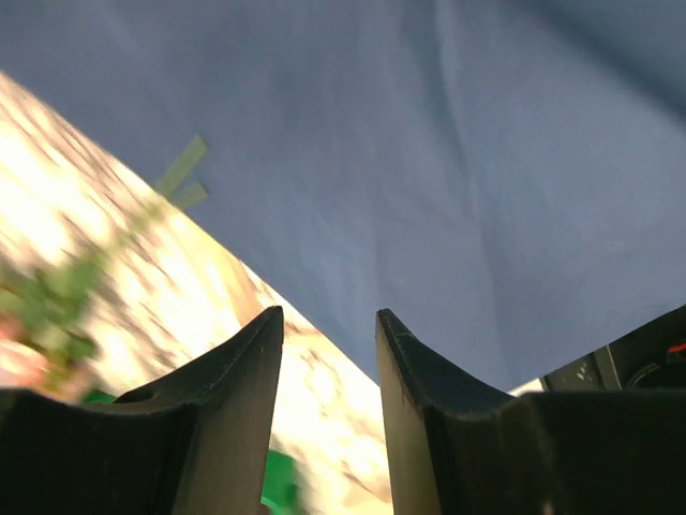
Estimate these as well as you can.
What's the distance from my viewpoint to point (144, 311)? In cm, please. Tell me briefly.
Somewhere near 44.6 cm.
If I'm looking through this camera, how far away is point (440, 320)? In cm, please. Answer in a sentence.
The depth is 31.8 cm.
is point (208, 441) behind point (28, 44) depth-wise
No.
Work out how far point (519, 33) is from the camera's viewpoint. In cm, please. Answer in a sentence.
It's roughly 21.8 cm from the lens.
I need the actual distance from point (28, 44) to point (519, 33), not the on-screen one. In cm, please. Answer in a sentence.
It comes to 36.3 cm.
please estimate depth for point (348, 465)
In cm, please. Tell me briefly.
Close to 45.2 cm.
